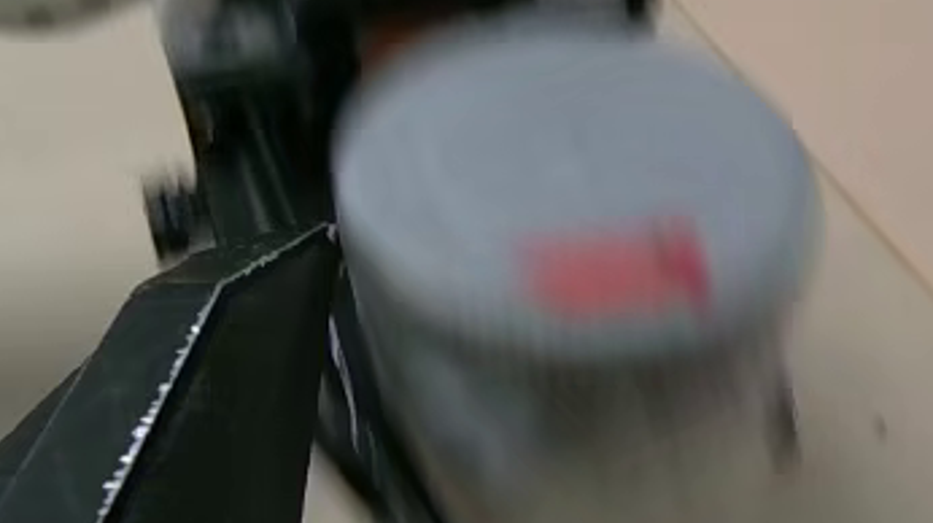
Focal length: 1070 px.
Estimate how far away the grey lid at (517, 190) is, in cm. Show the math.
True span ≈ 4.6 cm
Edge pixels: (335, 190), (815, 190)
Apparent span = 815 - 335 = 480 px
Depth = focal length × true span / apparent span = 1070 × 4.6 / 480 = 10.3 cm
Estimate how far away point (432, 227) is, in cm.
9.4
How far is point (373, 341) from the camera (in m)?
0.098
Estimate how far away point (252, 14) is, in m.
0.161
